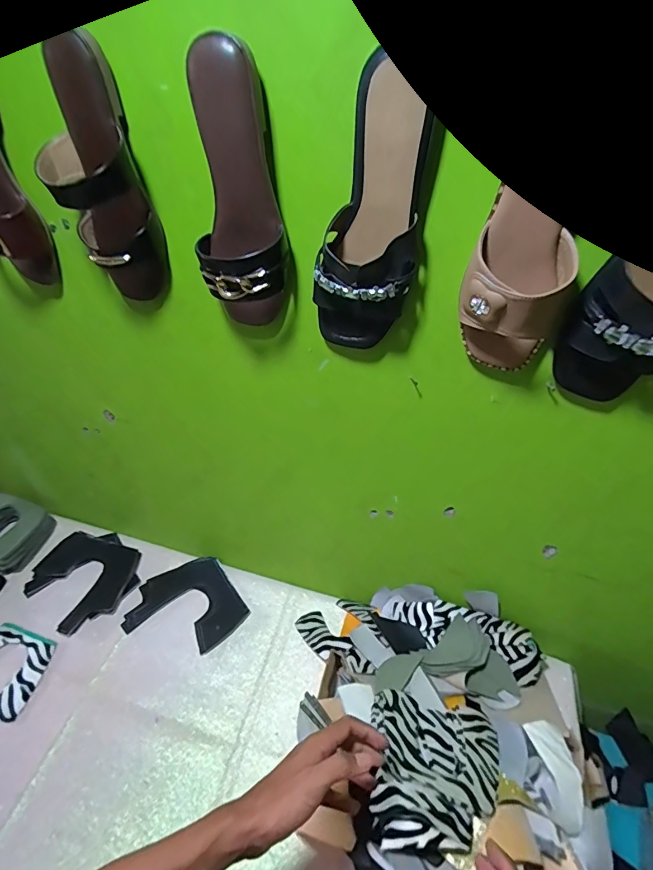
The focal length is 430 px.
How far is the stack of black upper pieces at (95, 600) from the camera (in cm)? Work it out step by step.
Opposite edges: (56, 630), (139, 551)
Actual size ~ 22.2 cm
Size in pixels = sqrt((139 - 56)**2 + (630 - 551)**2) = 115 px
Distance from the camera = focal length * actual size / size in pixels = 430 * 22.2 / 115 = 83.0 cm
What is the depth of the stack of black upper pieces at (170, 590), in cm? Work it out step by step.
Opposite edges: (125, 633), (223, 569)
Actual size ~ 21.9 cm
Size in pixels = sqrt((223 - 125)**2 + (633 - 569)**2) = 117 px
Distance from the camera = focal length * actual size / size in pixels = 430 * 21.9 / 117 = 80.5 cm
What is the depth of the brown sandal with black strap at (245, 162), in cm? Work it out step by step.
Opposite edges: (230, 35), (245, 325)
Actual size ~ 27.6 cm
Size in pixels = sqrt((245 - 230)**2 + (325 - 35)**2) = 290 px
Distance from the camera = focal length * actual size / size in pixels = 430 * 27.6 / 290 = 40.9 cm
